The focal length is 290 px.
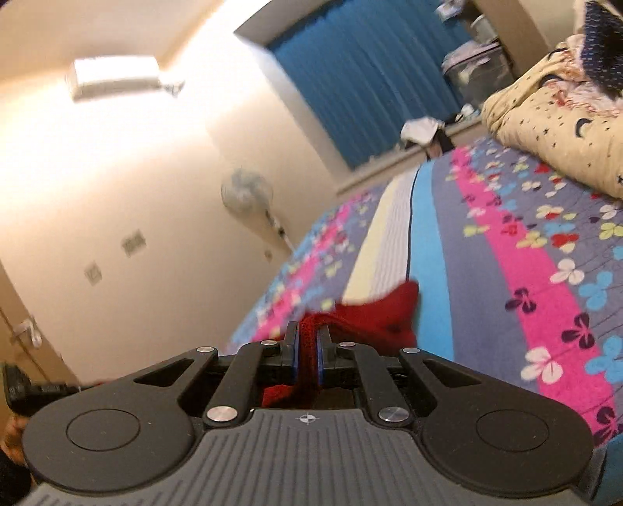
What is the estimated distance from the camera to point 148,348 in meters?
1.468

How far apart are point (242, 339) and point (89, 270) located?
1.112m

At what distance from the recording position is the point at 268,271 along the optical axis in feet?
8.538

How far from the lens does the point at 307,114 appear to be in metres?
2.591

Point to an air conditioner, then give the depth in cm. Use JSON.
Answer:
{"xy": [117, 75], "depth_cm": 170.2}

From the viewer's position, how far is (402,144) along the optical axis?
257.5 cm

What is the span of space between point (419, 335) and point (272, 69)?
2.830 m

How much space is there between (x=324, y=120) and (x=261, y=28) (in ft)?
3.950

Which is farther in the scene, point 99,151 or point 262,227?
point 262,227

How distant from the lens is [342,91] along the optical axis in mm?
2589

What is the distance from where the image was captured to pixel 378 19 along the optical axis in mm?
2061

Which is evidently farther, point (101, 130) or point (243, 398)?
point (101, 130)

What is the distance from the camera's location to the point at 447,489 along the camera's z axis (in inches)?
1.33

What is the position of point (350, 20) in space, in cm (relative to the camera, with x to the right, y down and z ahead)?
(41.8, -239.6, 215.8)

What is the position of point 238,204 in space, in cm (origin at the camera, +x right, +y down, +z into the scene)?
(-58.5, -47.6, 237.4)

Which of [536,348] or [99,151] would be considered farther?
[99,151]

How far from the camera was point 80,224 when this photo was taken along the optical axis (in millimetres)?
1347

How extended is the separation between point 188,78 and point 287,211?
5.734 ft
